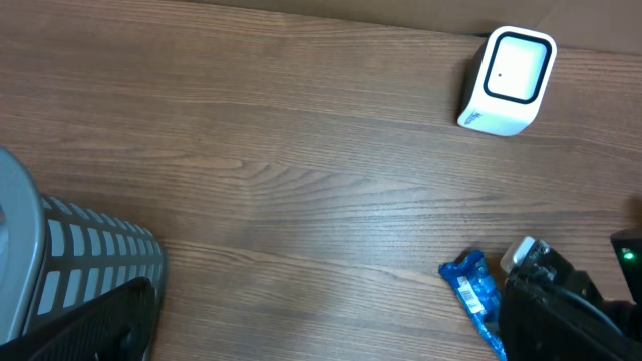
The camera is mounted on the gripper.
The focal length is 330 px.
From where the camera stands, is the spot at (235, 157) or the white barcode label located at (469, 299) closer? Answer: The white barcode label located at (469, 299)
depth from camera for the spot at (167, 175)
No need to be exact. Answer: Approx. 47 cm
The spot at (51, 238) or the spot at (225, 113): which one is farther away from the camera? Answer: The spot at (225, 113)
is the spot at (422, 52) further away than 120 cm from cam
Write 1 for yes and 0 for no. Answer: 0
How far does the camera sit from the spot at (114, 27)? No need to be exact. Answer: Approx. 52 cm
